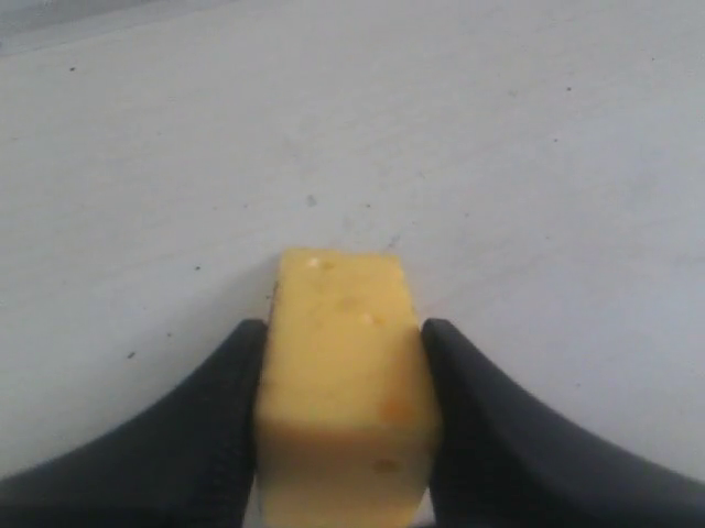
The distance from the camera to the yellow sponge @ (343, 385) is 9 centimeters.
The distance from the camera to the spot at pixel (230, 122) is 18 centimeters.
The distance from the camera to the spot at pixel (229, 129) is 18 centimeters.
